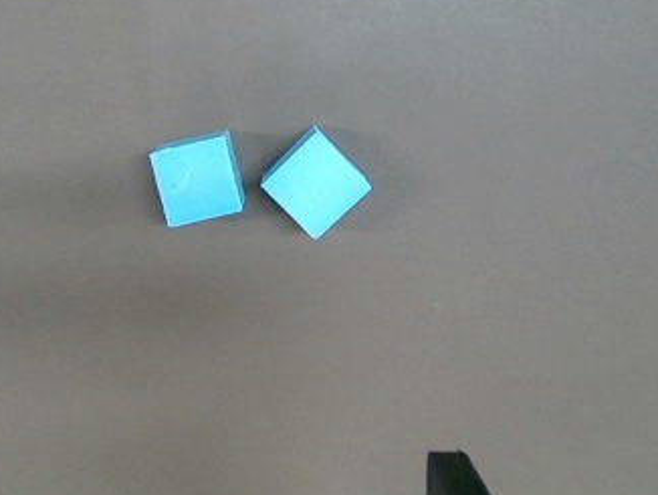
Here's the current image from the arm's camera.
Operator: Quick one: how much further out is pixel (610, 364) than pixel (285, 194)?
Robot: Something like 10.1cm.
Operator: Between pixel (414, 459) and pixel (225, 39), which is at greater depth?
Robot: I think pixel (414, 459).
Operator: How much distance separates the camera from pixel (126, 265)?
Robot: 66.4cm from the camera.
Operator: Please estimate how far pixel (311, 75) lies from pixel (285, 194).
Robot: roughly 10.5cm
Operator: How far away does pixel (311, 75) sit from the point where this was shot?
Robot: 63.1cm, roughly.
